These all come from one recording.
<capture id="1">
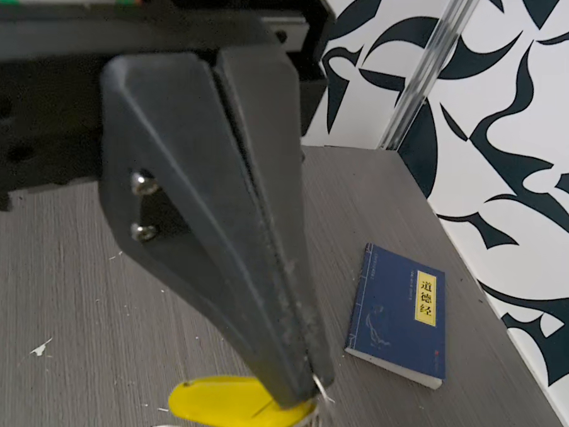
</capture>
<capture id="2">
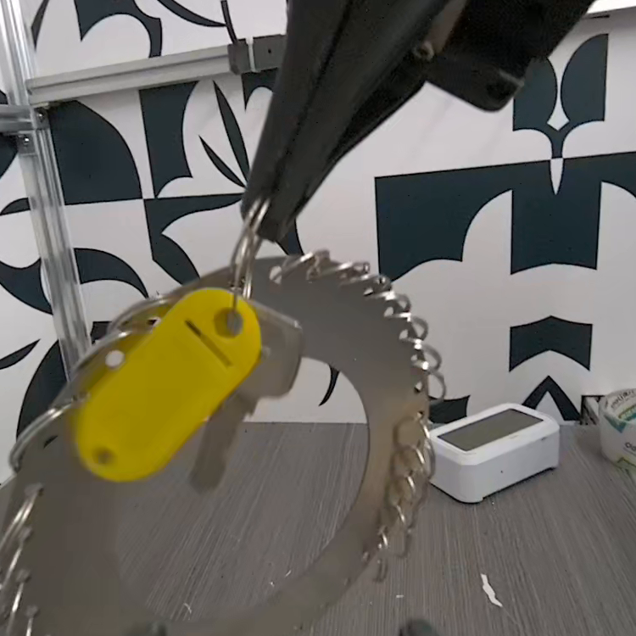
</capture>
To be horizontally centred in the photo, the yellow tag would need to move right.
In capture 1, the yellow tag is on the right.
